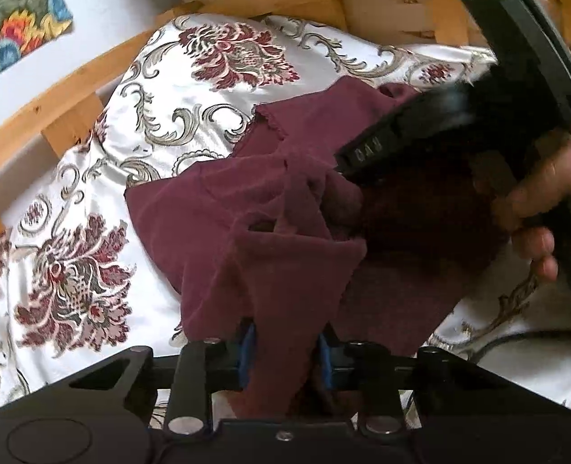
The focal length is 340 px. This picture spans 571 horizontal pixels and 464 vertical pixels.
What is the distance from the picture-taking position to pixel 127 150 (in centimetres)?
39.8

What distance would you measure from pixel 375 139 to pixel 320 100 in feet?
0.716

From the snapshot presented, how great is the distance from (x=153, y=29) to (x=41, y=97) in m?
0.256

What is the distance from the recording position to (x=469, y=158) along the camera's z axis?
6.29 inches

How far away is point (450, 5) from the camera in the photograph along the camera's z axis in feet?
1.113

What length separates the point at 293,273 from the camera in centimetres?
13.9

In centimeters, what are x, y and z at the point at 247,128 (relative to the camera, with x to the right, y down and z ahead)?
(-4.3, -11.7, 36.8)

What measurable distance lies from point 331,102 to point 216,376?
0.993 feet

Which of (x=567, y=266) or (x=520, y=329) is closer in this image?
(x=567, y=266)

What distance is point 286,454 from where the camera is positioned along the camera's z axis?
0.167 feet

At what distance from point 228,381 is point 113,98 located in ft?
1.693

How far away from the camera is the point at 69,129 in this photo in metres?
0.466

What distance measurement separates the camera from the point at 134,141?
0.405 meters

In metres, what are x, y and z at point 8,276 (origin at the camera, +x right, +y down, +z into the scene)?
(-0.350, 0.051, 0.316)

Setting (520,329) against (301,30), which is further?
(301,30)

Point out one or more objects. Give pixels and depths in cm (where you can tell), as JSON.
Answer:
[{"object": "maroon garment", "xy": [236, 206]}, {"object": "black cable", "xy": [504, 340]}, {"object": "floral bedspread", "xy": [70, 261], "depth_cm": 30.5}]

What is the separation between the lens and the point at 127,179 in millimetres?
357

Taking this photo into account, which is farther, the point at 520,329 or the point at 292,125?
the point at 292,125
